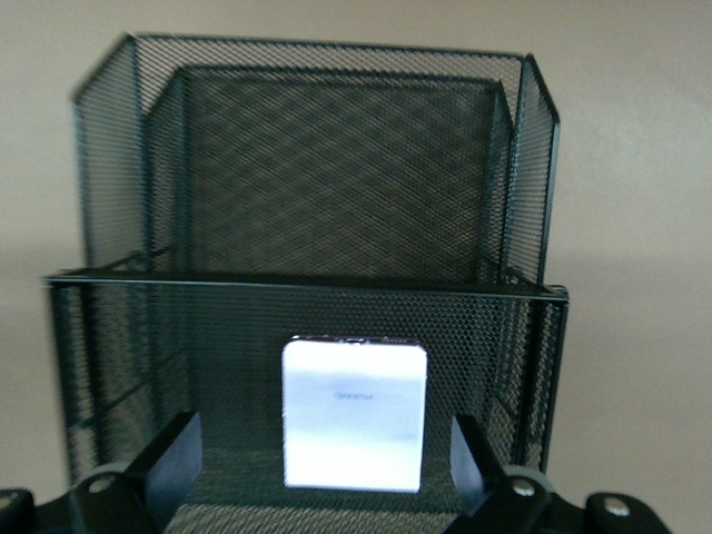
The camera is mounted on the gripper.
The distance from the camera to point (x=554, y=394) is 225 mm.
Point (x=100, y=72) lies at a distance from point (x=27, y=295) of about 226 mm.
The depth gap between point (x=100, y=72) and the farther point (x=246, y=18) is 88 mm.
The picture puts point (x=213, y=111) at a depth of 326 mm.
